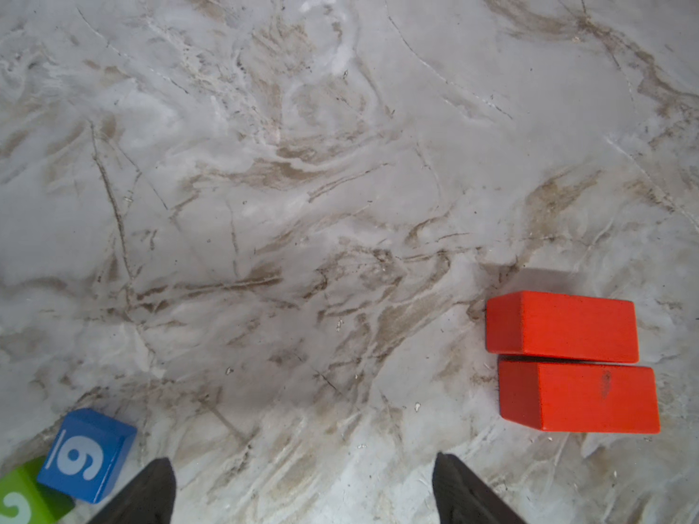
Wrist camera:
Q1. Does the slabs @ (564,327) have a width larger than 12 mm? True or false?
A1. true

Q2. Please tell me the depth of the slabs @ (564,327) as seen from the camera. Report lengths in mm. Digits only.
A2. 155

